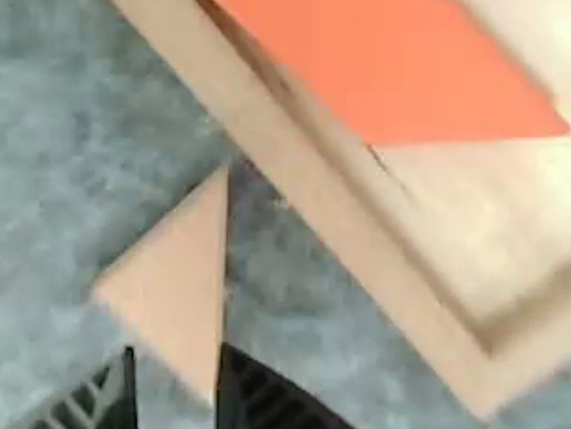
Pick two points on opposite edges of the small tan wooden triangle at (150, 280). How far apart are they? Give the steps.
True size ≈ 2.3 cm
Opposite edges: (97, 279), (223, 283)
Size in pixels = √((223 − 97)² + (283 − 279)²) = 126 px
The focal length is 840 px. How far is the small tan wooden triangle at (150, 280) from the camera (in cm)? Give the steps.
Distance from the camera = focal length × true size / size in pixels = 840 × 2.3 / 126 = 15.3 cm
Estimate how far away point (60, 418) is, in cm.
11.0
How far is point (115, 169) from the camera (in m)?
0.153
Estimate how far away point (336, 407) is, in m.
0.173
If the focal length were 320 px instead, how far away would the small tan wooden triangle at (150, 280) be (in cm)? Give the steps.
Distance from the camera = focal length × true size / size in pixels = 320 × 2.3 / 126 = 5.8 cm
